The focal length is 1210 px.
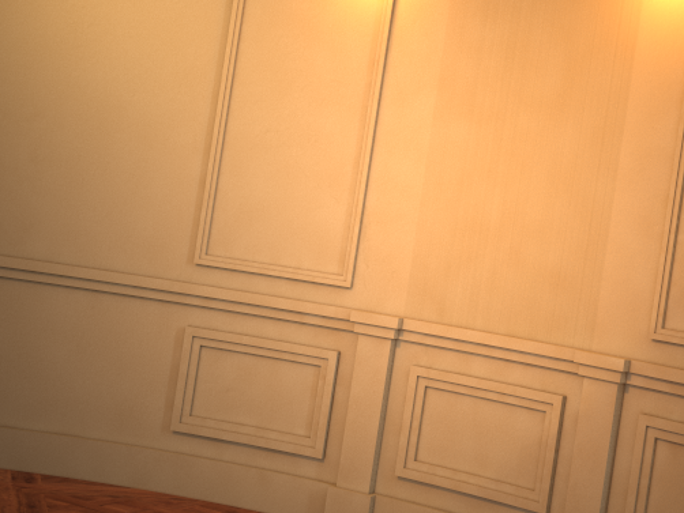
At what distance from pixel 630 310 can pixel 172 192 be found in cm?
206

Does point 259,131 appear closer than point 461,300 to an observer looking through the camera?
No

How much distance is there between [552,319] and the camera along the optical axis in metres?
4.50

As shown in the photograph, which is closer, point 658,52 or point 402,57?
point 658,52

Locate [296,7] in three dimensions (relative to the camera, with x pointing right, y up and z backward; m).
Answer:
(-0.19, 1.05, -5.14)

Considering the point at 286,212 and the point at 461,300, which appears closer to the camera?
the point at 461,300

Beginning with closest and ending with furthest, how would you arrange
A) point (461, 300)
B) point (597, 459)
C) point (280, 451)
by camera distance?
point (597, 459)
point (461, 300)
point (280, 451)

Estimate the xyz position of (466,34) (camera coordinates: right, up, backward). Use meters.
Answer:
(0.50, 0.89, -4.81)

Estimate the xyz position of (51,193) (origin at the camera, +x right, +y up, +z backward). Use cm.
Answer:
(-122, 27, -531)

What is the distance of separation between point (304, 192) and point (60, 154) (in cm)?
107

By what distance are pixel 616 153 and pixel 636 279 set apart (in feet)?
1.58

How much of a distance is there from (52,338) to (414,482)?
1.68m

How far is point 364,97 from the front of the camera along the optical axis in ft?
16.5

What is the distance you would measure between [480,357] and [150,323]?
146 centimetres

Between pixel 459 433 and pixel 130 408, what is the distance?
1.46 m

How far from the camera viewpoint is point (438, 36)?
16.0 ft

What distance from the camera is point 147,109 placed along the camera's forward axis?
527cm

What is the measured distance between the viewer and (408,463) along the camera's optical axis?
4810 millimetres

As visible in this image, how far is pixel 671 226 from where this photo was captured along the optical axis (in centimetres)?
416

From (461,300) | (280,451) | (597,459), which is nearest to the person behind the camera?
(597,459)

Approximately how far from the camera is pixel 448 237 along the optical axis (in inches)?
189

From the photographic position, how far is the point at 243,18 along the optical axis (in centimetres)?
520

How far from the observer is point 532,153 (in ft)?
15.1
